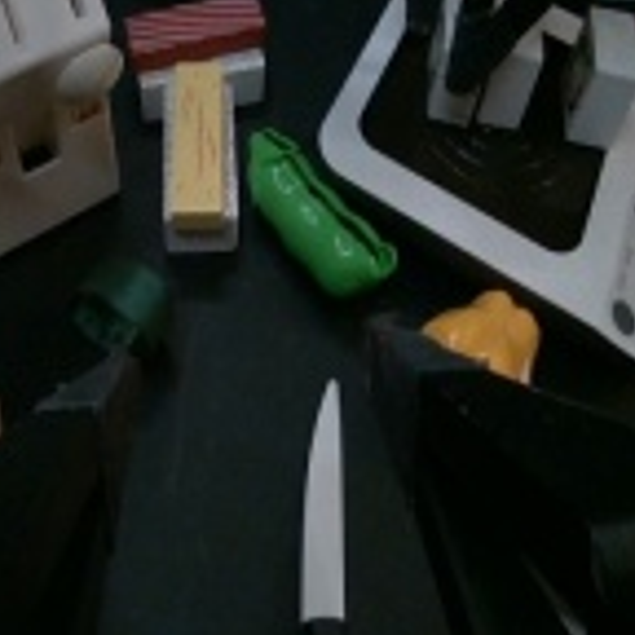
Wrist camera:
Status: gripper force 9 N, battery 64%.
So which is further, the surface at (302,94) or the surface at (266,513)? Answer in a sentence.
The surface at (302,94) is more distant.

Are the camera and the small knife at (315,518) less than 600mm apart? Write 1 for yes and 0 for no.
1

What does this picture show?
A view between dark gripper fingers of a knife, toy food and a white-rimmed basin on a dark surface.

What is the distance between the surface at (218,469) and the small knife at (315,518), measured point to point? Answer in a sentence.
I get 46mm.

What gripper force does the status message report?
The reported gripper force is 9 N.

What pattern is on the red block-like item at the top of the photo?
Red and white stripes

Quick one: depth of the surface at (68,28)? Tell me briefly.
251mm or so.

